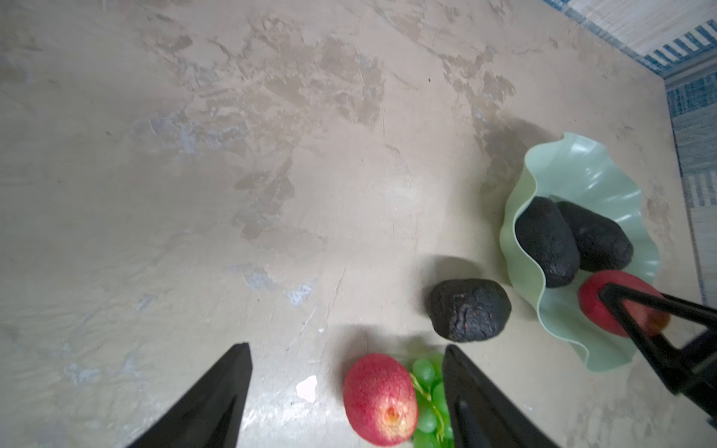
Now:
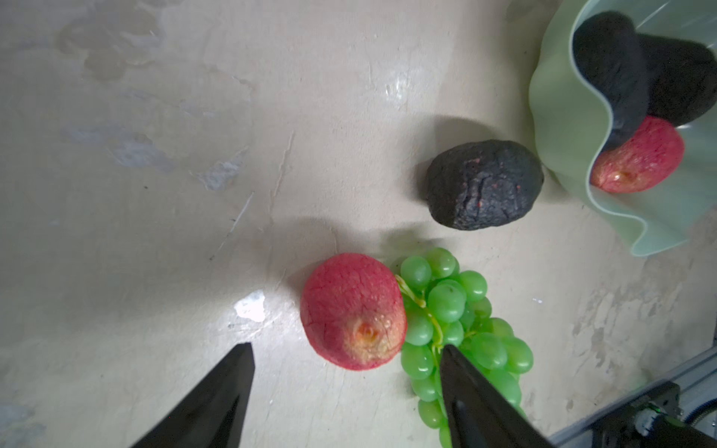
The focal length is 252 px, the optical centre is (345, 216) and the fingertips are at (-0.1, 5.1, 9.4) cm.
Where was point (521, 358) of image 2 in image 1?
out of view
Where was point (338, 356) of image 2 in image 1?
[372, 432]
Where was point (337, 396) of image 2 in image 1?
out of view
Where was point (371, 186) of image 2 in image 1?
[391, 303]
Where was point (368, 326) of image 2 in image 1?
[393, 410]
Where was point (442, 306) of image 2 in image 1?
[443, 401]
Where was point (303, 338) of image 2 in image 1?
[340, 419]
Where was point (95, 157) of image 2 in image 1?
[236, 281]
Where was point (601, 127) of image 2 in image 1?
[539, 280]
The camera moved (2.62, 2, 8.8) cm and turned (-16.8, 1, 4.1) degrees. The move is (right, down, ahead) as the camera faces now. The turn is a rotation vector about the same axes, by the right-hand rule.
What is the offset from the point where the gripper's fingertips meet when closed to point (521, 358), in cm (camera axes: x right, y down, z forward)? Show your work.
Match in image 1: out of view, so can't triangulate
Estimated depth ≈ 14.2 cm
Right of the camera ≈ 10.0 cm
Down from the camera ≈ 7.5 cm
Offset = (right, down, depth) - fingertips = (10.0, 7.5, 14.2) - (-0.1, 5.1, 9.4) = (10.1, 2.4, 4.8) cm
Would closing now pinch that exact spot? no
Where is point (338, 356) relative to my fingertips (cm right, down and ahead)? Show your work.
Match in image 1: (372, 432)
Lens distortion: small
With the camera's turn undone = (372, 432) rotated by (16.8, -1, -4.1) degrees = (374, 325)
Parallax in x = 374 - 338 = 36 px
Pixels from centre = 374 - 345 = 29 px
Depth = (focal length × move right - pixels from centre × move ahead) / parallax = (252 × 2.62 - 29 × 8.8) / 36 = (660.24 - 255.2) / 36 = 405.04 / 36 = 11.3 cm
Right of the camera ≈ -0.3 cm
Down from the camera ≈ 5.9 cm
Offset = (right, down, depth) - fingertips = (-0.3, 5.9, 11.3) - (-0.1, 5.1, 9.4) = (-0.2, 0.8, 1.9) cm
Would closing now pinch that exact spot? maybe
